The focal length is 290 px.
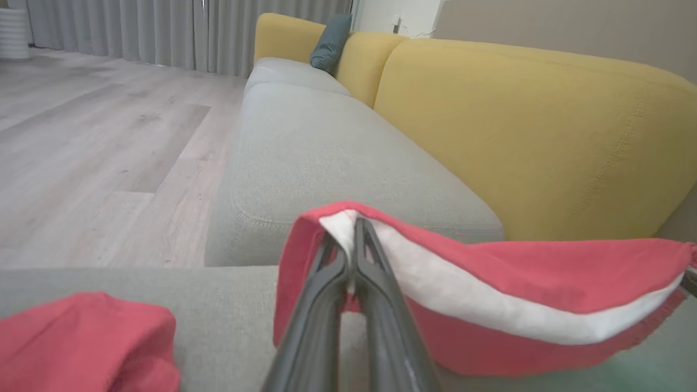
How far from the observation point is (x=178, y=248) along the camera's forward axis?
793 millimetres

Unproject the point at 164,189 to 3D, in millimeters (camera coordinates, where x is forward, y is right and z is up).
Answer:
(1020, -665, 24)

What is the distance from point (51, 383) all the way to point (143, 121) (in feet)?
5.852

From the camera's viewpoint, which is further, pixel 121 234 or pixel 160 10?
pixel 160 10

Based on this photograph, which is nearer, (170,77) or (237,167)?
(237,167)

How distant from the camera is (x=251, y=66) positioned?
10.576ft

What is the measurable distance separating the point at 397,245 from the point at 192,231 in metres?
0.904

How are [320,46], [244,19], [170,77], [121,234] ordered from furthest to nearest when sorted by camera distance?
[244,19] > [170,77] > [320,46] > [121,234]

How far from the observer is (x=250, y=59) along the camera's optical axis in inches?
125.72

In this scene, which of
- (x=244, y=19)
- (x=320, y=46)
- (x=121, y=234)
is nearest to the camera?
(x=121, y=234)

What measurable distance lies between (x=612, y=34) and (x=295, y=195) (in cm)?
92.2

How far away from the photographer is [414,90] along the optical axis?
1094mm

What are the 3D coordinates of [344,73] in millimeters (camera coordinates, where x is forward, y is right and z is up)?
(1971, -29, 839)

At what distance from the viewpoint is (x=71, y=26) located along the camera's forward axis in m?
2.625

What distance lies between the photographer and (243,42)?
309.5cm

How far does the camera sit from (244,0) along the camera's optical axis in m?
2.918

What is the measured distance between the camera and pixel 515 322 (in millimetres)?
134

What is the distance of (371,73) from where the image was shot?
150.8 centimetres

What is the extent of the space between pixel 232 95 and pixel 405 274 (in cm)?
267.2

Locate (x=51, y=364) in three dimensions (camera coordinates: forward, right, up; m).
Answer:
(0.126, -0.142, -0.081)

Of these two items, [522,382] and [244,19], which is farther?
[244,19]

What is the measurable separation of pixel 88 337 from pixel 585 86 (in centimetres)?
74.0

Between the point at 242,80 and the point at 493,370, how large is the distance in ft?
11.294
